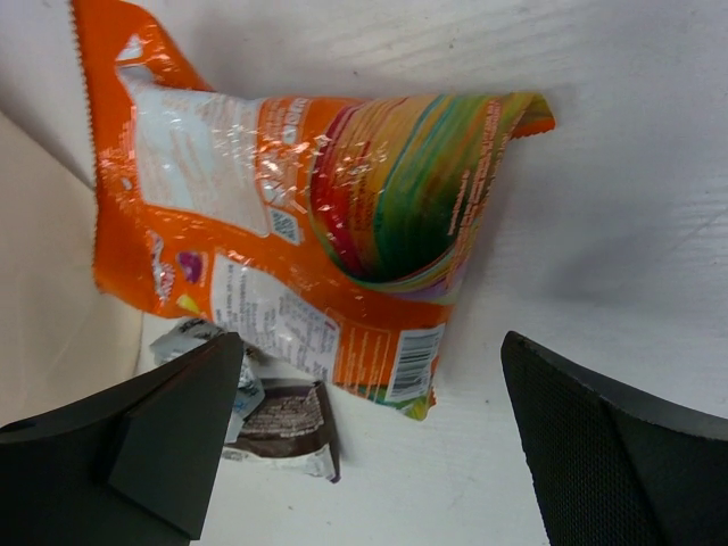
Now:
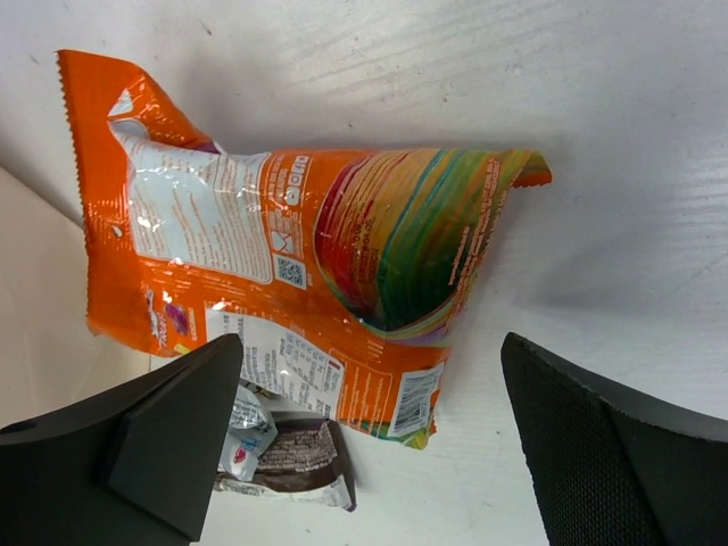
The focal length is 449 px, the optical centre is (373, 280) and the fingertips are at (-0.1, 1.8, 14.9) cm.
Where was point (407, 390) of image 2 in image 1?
[406, 350]
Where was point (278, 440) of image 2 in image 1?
[264, 405]
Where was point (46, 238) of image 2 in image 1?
[44, 186]
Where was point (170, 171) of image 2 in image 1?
[170, 110]
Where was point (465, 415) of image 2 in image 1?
[458, 385]
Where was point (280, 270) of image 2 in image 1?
[274, 223]
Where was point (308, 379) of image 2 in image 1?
[306, 340]
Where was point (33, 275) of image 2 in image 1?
[30, 222]
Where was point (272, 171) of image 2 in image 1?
[270, 109]
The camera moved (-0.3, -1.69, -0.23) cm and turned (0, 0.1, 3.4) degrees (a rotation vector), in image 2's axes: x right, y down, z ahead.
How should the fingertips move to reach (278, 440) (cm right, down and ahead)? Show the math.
Same point in image 1: (264, 405)
Lens distortion: small
Corrected for the turn = (264, 405) rotated by (0, -0.1, -3.4) degrees = (271, 411)
Shift in y = 411 - 440 = -29 px
Pixels from centre = 411 - 280 = 131 px
Depth = (focal length × move down - pixels from centre × move ahead) / shift = (449 × (-1.69) - 131 × (-0.23)) / (-29) = (-758.81 - (-30.13)) / (-29) = -728.68 / (-29) = 25.1 cm
Right of the camera = (x - centre x) × depth / focal length = (278 - 373) × 25.1 / 449 = -5.3 cm
Down from the camera = (y - centre y) × depth / focal length = (440 - 280) × 25.1 / 449 = 8.9 cm
Offset = (right, down, depth) - fingertips = (-5.3, 8.9, 25.1) - (-0.1, 1.8, 14.9) = (-5.2, 7.1, 10.2) cm
Would closing now pinch that exact spot? no
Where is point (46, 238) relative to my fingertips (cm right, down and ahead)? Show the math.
Same point in image 1: (44, 186)
Lens distortion: small
Corrected for the turn = (44, 186) rotated by (0, -0.1, -3.4) degrees = (38, 206)
Shift in y = 206 - 238 = -32 px
Pixels from centre = 206 - 280 = -74 px
Depth = (focal length × move down - pixels from centre × move ahead) / shift = (449 × (-1.69) - (-74) × (-0.23)) / (-32) = (-758.81 - 17.02) / (-32) = -775.83 / (-32) = 24.2 cm
Right of the camera ≈ -17.9 cm
Down from the camera ≈ -2.3 cm
Offset = (right, down, depth) - fingertips = (-17.9, -2.3, 24.2) - (-0.1, 1.8, 14.9) = (-17.8, -4.1, 9.3) cm
Would closing now pinch that exact spot? no
